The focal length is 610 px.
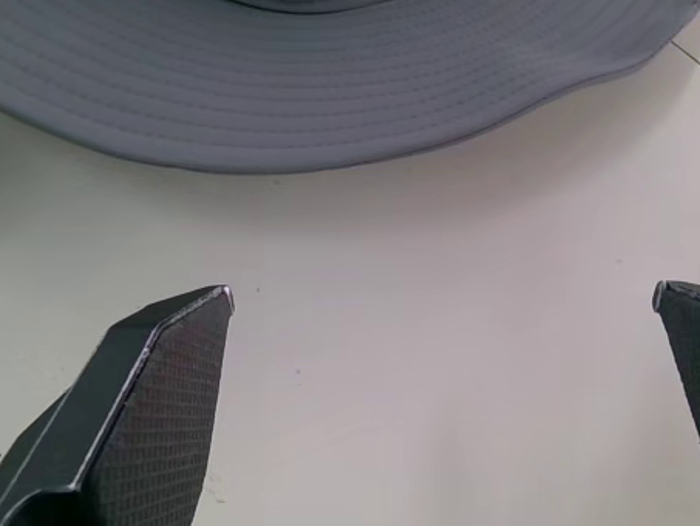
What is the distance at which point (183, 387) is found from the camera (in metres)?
0.078

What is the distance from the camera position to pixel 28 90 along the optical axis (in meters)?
0.166

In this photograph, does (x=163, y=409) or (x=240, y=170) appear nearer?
(x=163, y=409)

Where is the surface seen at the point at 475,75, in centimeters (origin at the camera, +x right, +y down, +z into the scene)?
(3.9, -5.9, 19.0)

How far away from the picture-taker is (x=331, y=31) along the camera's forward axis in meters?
0.197

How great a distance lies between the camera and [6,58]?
17.0 centimetres

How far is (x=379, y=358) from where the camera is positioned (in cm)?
16.5

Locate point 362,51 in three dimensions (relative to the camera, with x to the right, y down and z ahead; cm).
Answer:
(0.4, -6.7, 19.3)

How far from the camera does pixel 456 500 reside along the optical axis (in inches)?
5.95

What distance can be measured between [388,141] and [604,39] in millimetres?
92

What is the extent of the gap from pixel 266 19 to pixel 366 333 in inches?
4.23

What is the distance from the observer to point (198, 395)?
83 mm

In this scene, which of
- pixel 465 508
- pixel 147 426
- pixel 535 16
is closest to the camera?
pixel 147 426

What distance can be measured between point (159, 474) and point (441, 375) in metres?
0.106

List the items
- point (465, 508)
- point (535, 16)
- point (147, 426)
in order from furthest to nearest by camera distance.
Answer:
point (535, 16)
point (465, 508)
point (147, 426)

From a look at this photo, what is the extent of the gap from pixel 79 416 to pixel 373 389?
0.107 metres

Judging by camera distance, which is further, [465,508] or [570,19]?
[570,19]

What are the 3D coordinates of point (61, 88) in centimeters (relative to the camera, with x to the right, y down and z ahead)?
(-8.0, -4.8, 16.9)

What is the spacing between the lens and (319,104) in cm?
18.1

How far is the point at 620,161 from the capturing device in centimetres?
19.7

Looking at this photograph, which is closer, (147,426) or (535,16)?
(147,426)

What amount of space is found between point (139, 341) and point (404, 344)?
105mm
